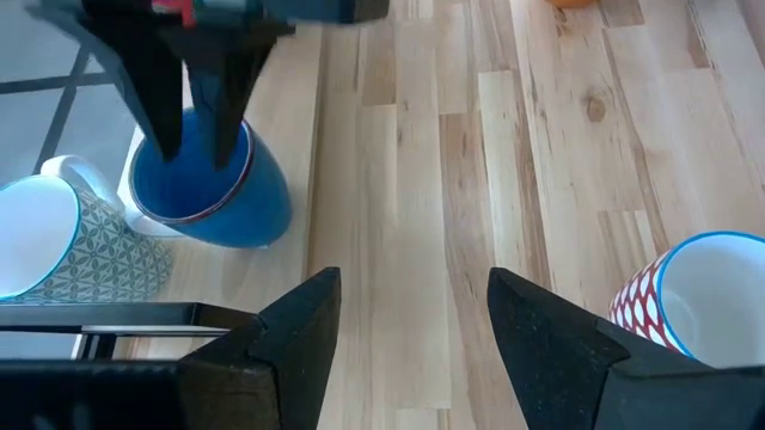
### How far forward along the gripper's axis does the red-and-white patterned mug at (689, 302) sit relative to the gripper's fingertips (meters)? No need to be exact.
Around 0.16 m

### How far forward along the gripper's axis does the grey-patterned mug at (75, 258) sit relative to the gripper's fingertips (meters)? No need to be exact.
Around 0.12 m

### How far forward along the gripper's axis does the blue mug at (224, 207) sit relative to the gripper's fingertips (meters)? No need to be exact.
Around 0.13 m

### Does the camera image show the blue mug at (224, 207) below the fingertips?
No

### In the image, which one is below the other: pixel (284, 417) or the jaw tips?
Pixel (284, 417)

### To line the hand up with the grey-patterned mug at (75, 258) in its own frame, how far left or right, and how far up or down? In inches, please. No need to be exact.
8 in left; 2 in down

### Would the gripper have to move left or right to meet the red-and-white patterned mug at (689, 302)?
Right

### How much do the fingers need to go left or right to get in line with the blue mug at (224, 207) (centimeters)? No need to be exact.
11 cm left

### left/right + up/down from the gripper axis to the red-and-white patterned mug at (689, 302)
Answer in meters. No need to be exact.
0.23 m right; 0.11 m down

